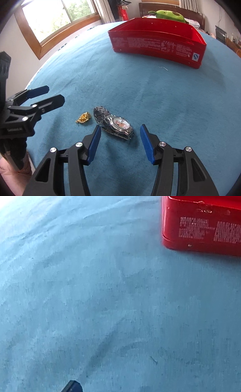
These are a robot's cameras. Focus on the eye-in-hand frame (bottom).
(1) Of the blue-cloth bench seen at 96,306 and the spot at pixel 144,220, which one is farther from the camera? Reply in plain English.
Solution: I think the spot at pixel 144,220.
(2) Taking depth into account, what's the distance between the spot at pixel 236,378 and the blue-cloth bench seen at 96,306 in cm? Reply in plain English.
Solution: ~14.2 cm
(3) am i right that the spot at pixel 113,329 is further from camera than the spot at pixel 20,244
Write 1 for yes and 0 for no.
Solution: 0
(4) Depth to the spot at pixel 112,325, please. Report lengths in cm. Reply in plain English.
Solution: It's 18.8 cm away.
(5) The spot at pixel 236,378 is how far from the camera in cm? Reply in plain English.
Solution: Depth: 14.3 cm.
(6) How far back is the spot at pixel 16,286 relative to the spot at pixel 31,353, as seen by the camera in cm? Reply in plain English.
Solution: Something like 6.2 cm.
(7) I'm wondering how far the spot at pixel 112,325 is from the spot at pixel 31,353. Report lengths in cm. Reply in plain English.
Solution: That's roughly 7.8 cm.
